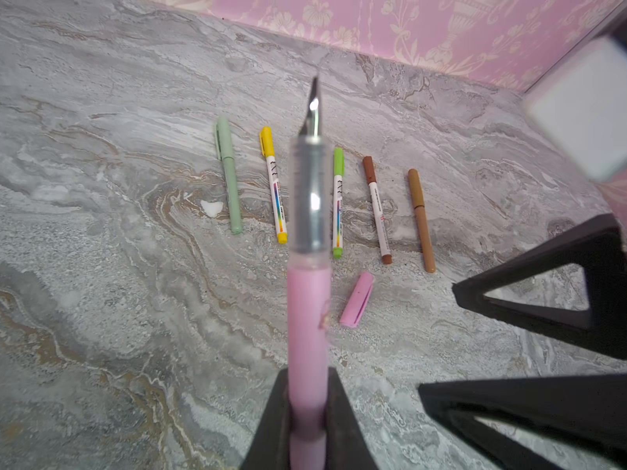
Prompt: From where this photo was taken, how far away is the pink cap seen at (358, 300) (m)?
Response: Estimated at 0.256 metres.

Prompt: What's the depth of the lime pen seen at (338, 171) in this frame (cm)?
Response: 32.5 centimetres, roughly.

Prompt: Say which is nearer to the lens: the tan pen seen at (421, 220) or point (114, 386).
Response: Looks like point (114, 386).

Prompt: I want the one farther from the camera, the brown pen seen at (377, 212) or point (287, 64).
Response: It's point (287, 64).

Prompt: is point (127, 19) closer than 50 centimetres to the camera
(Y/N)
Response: Y

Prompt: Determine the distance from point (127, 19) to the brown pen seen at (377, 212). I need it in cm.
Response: I get 39.9 centimetres.

